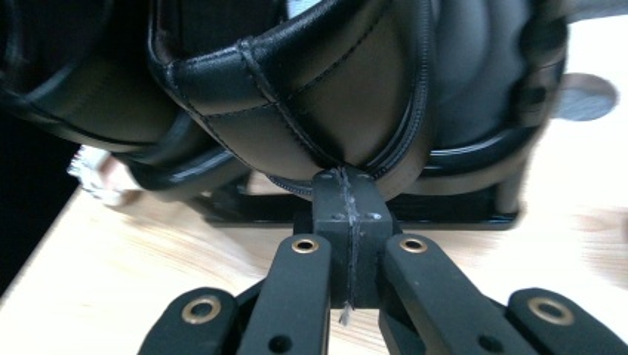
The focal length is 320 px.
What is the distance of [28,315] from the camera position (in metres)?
0.356

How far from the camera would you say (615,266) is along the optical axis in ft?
0.604

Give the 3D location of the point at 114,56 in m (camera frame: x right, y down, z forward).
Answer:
(-0.092, -0.057, 0.149)

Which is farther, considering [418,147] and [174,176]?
[174,176]

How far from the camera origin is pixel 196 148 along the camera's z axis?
7.83 inches

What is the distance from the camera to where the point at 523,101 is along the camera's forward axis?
13.2 centimetres

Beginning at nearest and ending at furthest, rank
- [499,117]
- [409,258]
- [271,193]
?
[409,258]
[499,117]
[271,193]

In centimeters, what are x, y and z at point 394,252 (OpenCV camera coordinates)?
(1.8, 1.6, 7.0)

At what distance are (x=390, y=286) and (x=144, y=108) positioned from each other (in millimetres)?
159

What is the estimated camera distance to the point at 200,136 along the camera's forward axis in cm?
19.5

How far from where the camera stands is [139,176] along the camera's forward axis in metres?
0.220

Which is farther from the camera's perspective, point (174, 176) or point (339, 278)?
point (174, 176)

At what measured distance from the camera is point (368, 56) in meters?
0.084

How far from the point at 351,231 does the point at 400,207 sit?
164 millimetres

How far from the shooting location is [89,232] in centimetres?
38.9

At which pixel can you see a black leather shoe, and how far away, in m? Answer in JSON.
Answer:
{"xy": [311, 89], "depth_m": 0.085}

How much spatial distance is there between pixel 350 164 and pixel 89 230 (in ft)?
1.315

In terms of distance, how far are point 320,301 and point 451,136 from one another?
0.121m
